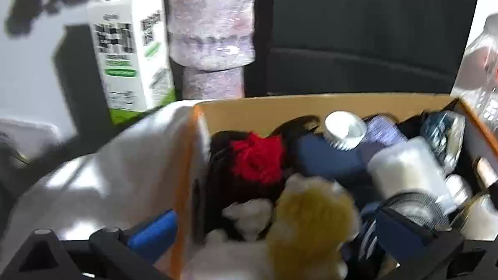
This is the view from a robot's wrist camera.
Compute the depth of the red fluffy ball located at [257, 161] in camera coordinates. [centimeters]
roughly 29.9 centimeters
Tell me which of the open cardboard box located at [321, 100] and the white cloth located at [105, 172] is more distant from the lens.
the open cardboard box
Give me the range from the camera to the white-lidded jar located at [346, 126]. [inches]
roughly 12.0 inches
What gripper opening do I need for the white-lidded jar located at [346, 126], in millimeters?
roughly 42 millimeters
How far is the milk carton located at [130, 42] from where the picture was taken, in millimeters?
roughly 324 millimeters
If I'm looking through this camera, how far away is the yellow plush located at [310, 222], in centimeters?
roughly 19.5 centimeters
